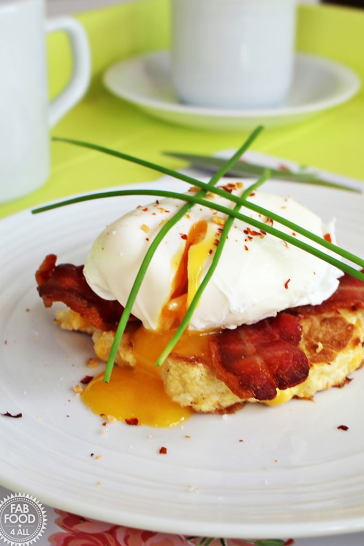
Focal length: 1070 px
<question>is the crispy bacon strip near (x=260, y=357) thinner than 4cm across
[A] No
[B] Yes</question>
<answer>B</answer>
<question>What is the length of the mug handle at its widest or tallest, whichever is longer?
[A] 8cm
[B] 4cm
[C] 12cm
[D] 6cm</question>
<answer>D</answer>
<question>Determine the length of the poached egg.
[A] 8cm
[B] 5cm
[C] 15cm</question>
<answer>A</answer>
